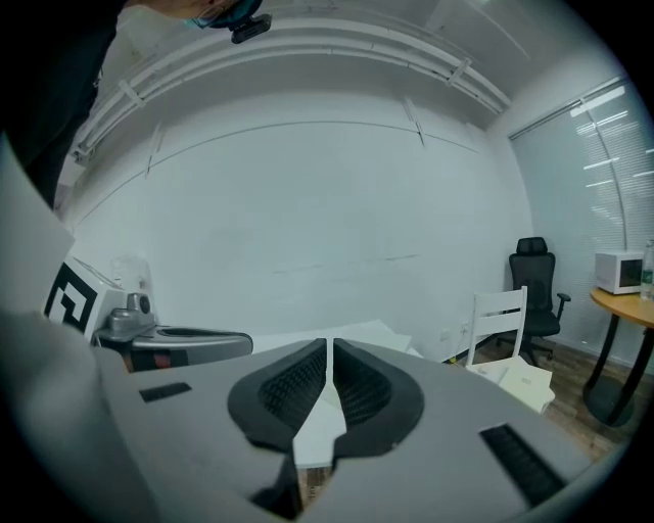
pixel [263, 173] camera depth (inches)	35.5
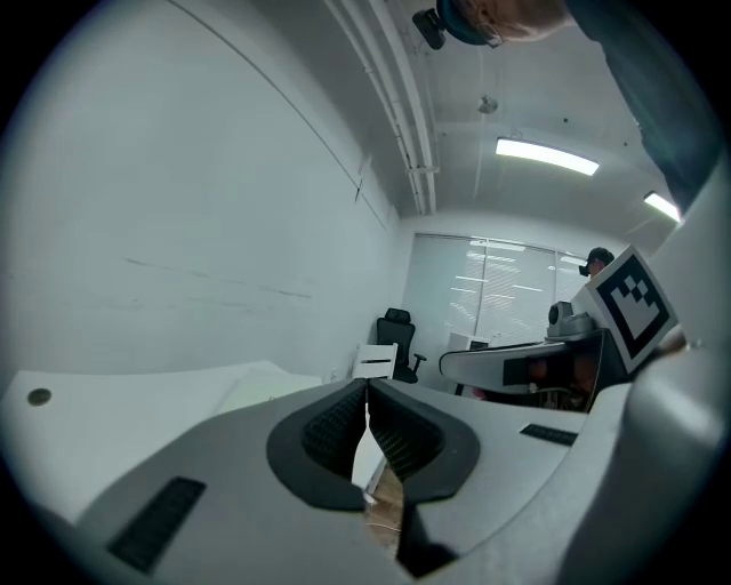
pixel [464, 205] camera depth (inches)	91.1
